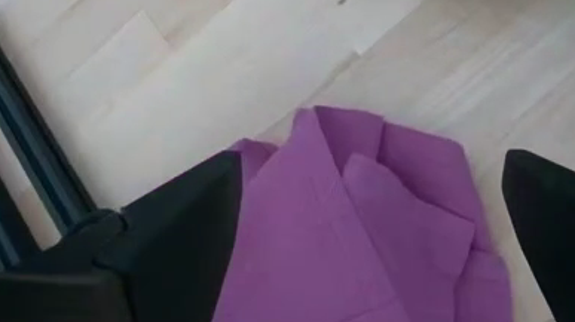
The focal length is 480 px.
- The purple cloth at pixel x=358, y=221 — how far ahead of the fingertips along the approach axis? Reply in plain English.
- In the pointing direction, the distance still to close between the jaws and the purple cloth at pixel x=358, y=221 is 9.8 cm.
- Am I supposed to move up or down in my camera frame to point at the purple cloth at pixel x=358, y=221? Reply in plain English.
- To be aimed dead at the purple cloth at pixel x=358, y=221, I should move in my camera view down.
